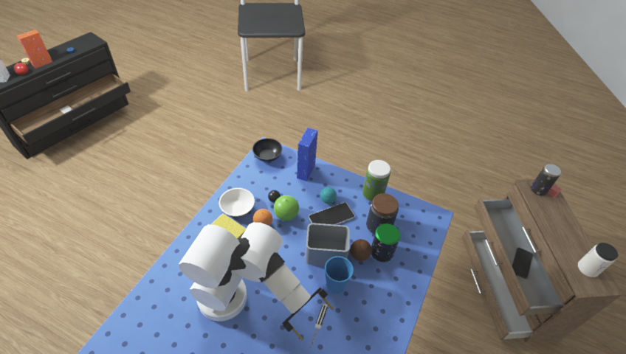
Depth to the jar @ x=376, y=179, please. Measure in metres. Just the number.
1.4
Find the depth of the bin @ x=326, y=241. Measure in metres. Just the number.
1.4
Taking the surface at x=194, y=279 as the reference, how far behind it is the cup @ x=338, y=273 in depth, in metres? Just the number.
0.2
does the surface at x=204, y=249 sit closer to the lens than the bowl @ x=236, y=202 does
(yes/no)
yes
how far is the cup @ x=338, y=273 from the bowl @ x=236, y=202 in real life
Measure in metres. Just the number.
0.4
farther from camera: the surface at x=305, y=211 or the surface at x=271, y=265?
surface at x=305, y=211
